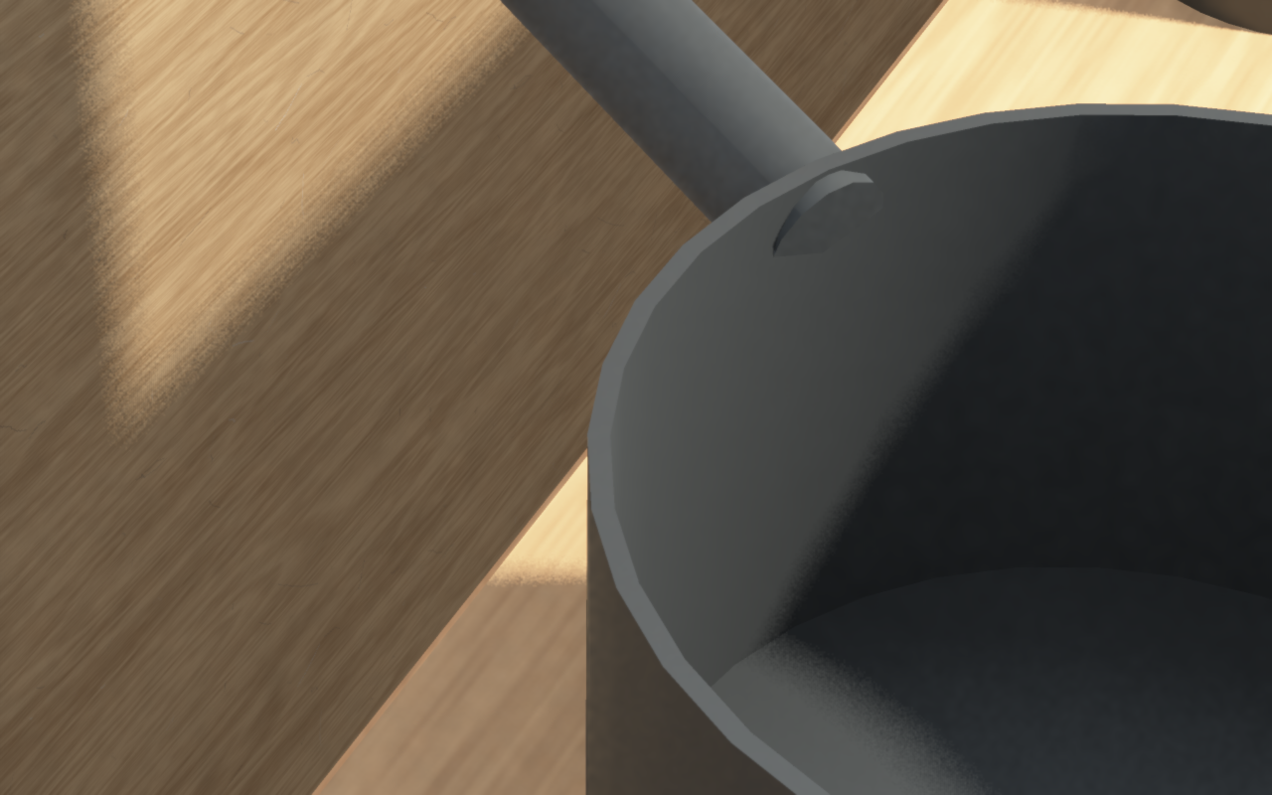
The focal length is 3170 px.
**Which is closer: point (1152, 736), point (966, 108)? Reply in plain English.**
Going with point (1152, 736).

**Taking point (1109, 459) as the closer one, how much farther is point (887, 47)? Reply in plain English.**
Depth difference is 41.5 in.

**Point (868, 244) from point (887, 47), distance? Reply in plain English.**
They're about 43.7 in apart.

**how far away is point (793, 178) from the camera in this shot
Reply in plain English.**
Estimated at 18.2 in.

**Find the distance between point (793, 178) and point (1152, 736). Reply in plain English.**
It's about 4.4 in.

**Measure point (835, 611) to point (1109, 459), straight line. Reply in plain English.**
Roughly 2.0 in in a straight line.

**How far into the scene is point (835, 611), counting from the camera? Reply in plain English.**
The camera is 20.7 in from point (835, 611).

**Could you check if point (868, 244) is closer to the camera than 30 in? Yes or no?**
Yes

